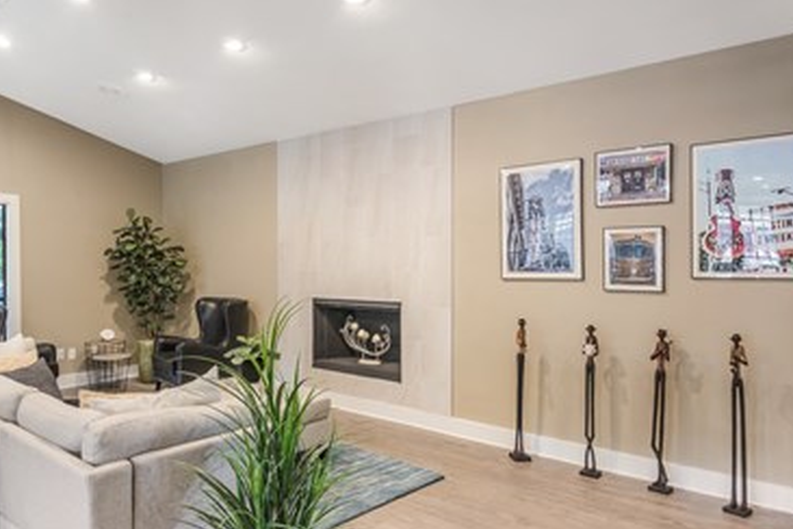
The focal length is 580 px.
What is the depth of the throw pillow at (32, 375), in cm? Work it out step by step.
Opposite edges: (3, 372), (62, 397)
Physical size ≈ 39.8 cm
Size in the image = √((62 − 3)² + (397 − 372)²) = 64 px
Distance from the camera = focal length × physical size ÷ size in the image = 580 × 39.8 ÷ 64 = 360.7 cm
